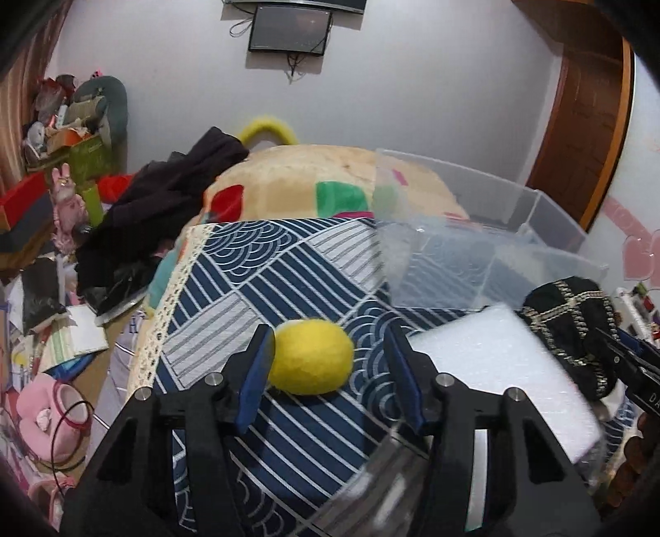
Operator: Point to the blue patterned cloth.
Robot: x=288, y=264
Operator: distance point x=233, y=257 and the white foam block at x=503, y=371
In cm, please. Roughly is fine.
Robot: ~20 centimeters
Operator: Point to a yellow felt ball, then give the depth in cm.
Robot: x=312, y=357, 12 centimeters
